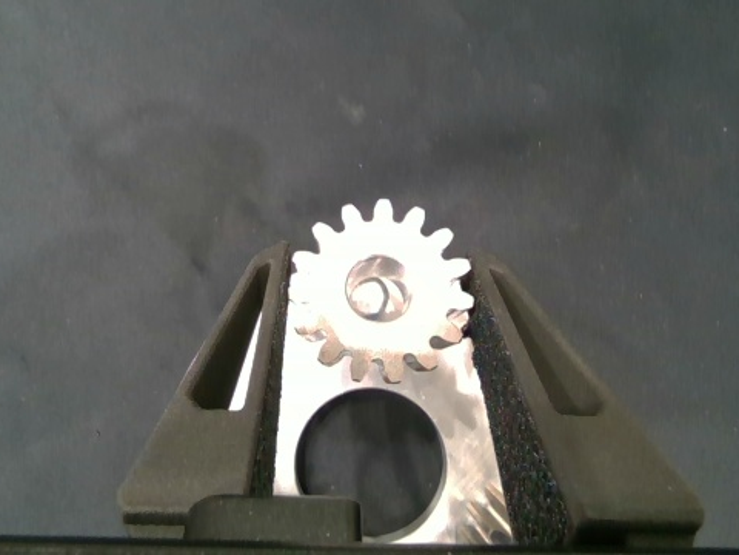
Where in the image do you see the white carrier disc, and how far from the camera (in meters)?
[304,392], 0.170 meters

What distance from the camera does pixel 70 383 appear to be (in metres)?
0.168

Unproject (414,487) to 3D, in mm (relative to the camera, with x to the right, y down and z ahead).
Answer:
(15, 72, 173)

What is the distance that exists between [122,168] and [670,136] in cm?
20.6

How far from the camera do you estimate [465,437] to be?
172 mm

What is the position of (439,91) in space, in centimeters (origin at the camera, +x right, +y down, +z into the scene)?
(2.6, -7.0, 19.1)

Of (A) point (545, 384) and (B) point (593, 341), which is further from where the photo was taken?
(B) point (593, 341)

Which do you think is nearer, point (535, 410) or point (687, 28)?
point (535, 410)

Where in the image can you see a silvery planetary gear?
[381, 293]

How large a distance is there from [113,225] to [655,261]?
7.82 inches

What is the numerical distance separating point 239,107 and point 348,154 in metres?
0.045

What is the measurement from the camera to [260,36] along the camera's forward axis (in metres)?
0.189

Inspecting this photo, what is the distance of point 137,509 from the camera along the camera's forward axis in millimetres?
62

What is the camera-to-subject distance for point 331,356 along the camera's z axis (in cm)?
10.7

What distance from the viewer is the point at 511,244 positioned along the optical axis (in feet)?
0.609

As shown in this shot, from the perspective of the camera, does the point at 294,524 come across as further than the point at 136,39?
No

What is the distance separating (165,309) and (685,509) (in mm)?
157

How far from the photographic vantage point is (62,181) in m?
0.177

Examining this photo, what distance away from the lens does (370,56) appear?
19.1cm
